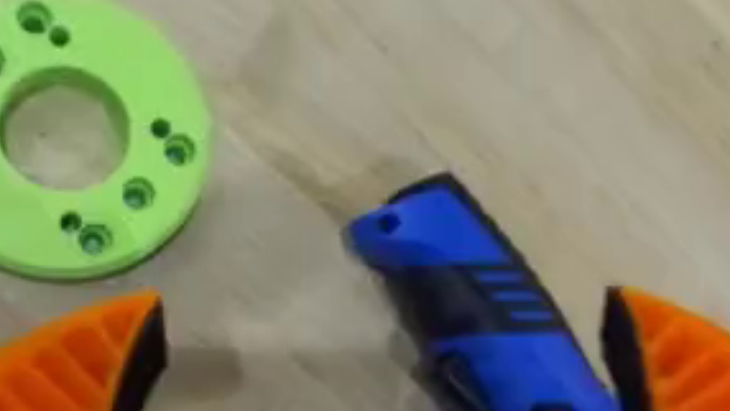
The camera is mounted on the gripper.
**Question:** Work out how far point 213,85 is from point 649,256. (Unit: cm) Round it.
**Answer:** Around 19 cm.

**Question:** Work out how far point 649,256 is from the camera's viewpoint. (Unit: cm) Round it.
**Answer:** It's about 38 cm away.

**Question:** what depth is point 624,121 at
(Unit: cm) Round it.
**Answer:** Roughly 38 cm.

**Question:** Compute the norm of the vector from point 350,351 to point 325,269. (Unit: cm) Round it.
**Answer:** Estimated: 3 cm.

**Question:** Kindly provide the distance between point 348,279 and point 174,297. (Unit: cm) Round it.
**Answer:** ~6 cm

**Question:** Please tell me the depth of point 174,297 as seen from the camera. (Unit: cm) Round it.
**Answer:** 31 cm from the camera.

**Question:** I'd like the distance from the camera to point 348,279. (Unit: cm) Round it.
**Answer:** Depth: 33 cm.

